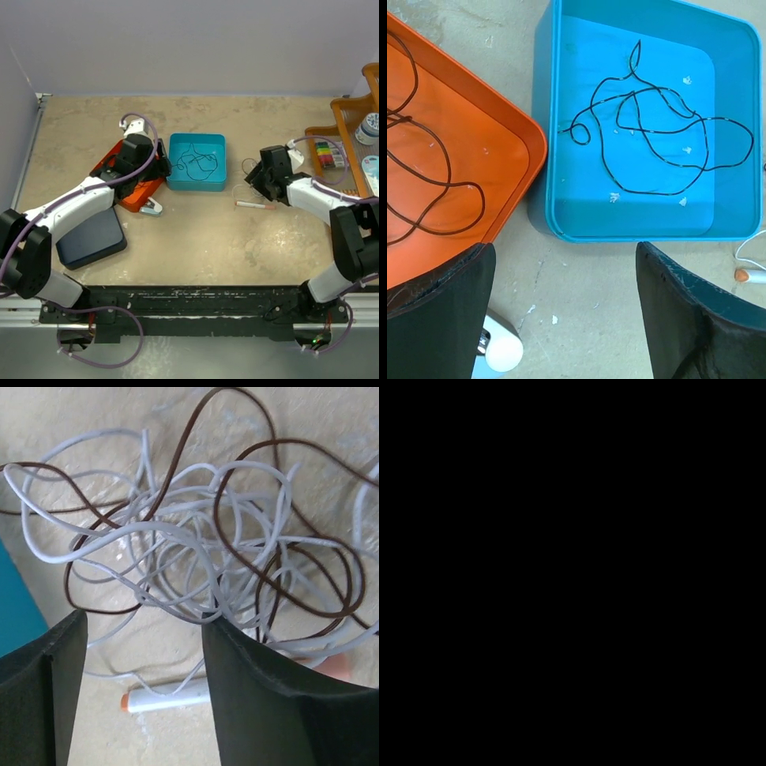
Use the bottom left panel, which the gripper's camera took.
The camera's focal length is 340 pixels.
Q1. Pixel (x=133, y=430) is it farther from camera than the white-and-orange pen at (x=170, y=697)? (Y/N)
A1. N.

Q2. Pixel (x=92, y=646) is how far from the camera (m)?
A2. Pixel (x=92, y=646) sits about 0.205 m away.

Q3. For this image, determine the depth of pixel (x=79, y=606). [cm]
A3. About 19.9 cm from the camera.

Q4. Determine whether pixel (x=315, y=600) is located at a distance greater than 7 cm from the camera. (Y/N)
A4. Y.

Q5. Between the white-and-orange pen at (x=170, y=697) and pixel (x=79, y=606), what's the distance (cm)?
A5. Looks like 7.4 cm.

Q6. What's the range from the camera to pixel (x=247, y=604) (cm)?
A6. The camera is 16.6 cm from pixel (x=247, y=604).

